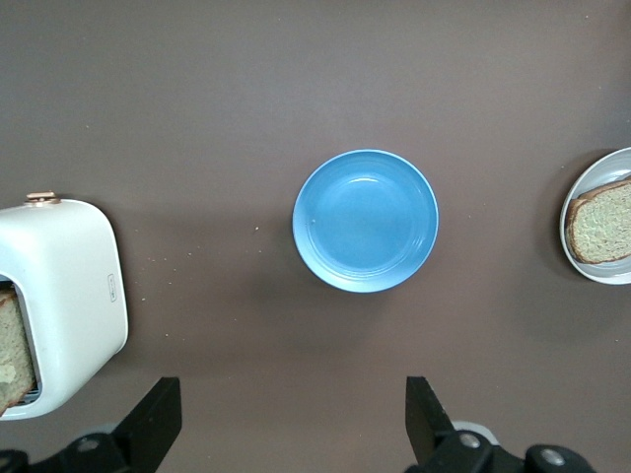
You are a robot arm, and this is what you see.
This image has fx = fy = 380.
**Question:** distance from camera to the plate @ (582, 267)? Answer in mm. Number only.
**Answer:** 551

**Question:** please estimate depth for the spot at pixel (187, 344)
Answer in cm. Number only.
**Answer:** 57.5

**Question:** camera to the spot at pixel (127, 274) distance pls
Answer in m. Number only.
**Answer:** 0.546

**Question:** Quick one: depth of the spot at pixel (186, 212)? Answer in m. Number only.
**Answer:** 0.529

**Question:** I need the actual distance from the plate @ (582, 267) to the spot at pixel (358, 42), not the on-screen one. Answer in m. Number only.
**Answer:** 0.448

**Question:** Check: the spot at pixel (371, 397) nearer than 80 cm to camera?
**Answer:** Yep.

